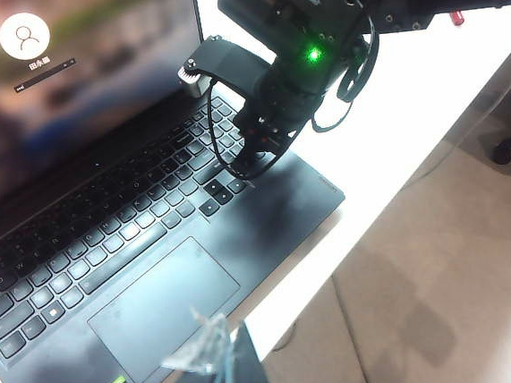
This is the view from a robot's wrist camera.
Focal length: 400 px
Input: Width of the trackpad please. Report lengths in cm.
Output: 7.3
